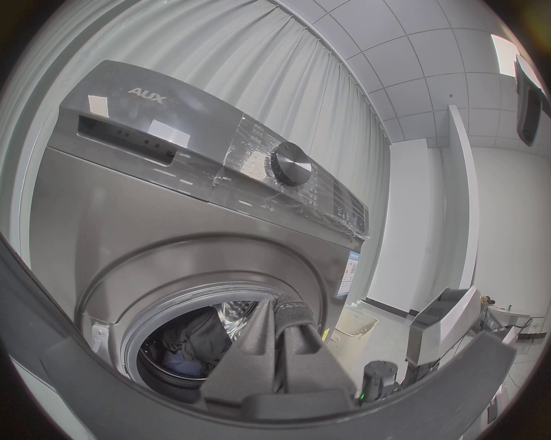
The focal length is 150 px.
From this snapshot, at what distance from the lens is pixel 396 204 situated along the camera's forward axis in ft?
6.494

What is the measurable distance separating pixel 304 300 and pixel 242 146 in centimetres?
27.3

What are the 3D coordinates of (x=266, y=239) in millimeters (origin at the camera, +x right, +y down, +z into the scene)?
(-11, 25, 190)

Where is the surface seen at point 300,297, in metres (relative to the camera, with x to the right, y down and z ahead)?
(0.046, 0.144, 0.253)

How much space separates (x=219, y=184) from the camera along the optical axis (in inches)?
5.82

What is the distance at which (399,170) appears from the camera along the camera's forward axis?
204.2 cm

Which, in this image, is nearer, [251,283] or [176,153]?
[176,153]

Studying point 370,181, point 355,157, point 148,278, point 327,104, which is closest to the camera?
point 148,278

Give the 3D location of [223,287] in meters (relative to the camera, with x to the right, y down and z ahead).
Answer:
(-0.064, 0.084, 0.168)

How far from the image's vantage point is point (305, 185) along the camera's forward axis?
0.213 m

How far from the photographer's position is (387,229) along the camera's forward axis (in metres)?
1.990

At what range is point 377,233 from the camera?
1.841 m

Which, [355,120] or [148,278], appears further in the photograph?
[355,120]

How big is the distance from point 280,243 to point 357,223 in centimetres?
21.1

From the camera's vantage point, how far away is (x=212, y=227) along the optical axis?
0.150 meters

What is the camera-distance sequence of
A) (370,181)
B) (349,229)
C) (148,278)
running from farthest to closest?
1. (370,181)
2. (349,229)
3. (148,278)

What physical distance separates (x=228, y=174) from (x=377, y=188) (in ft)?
7.137

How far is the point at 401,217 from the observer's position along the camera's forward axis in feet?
6.170

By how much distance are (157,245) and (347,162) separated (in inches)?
57.81

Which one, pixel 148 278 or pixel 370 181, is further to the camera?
pixel 370 181

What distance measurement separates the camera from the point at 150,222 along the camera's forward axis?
0.378 ft

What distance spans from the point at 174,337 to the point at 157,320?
0.933ft

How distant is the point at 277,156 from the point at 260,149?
0.023 metres
